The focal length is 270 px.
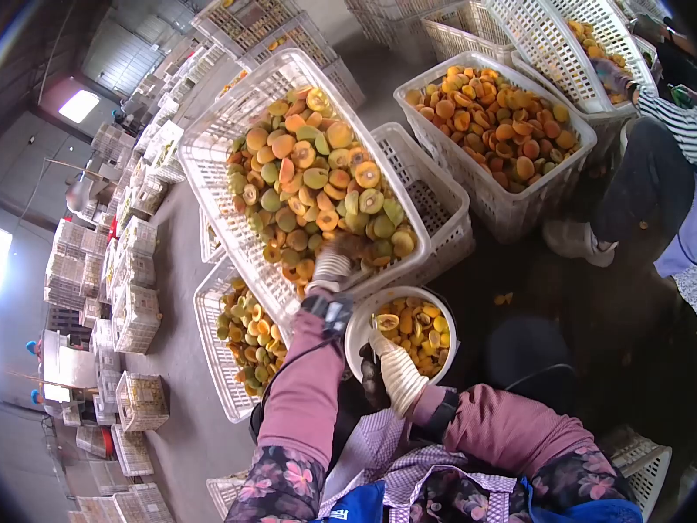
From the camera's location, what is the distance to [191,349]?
1.28m

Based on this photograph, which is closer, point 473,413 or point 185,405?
point 473,413

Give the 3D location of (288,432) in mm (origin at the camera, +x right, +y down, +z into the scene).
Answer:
(-76, 215, 281)

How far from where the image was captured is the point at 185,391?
3.975 ft

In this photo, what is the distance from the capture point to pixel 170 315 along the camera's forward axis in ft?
4.95

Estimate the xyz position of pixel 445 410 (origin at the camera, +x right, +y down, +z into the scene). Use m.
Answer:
(0.122, 0.186, 0.281)

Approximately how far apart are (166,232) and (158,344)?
3.145ft

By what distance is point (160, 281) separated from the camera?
1.75 m

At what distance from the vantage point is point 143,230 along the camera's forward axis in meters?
1.87

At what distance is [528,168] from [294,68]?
1.867 feet

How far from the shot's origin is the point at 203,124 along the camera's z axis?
476 mm

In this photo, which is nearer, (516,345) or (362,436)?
(516,345)

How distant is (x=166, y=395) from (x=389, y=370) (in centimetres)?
179.8

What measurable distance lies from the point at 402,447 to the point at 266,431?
1.021 feet

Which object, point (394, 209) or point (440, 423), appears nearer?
point (440, 423)

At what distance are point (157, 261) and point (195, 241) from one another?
811mm

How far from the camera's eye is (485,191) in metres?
0.59

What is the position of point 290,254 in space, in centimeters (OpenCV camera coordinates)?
(-14.0, -1.6, 63.8)

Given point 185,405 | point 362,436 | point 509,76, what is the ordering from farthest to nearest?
point 185,405
point 509,76
point 362,436

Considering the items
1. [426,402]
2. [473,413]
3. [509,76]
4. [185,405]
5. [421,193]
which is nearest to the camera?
[473,413]

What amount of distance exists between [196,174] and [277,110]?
0.793ft

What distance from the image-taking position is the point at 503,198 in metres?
0.49

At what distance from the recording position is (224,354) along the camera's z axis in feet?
2.73
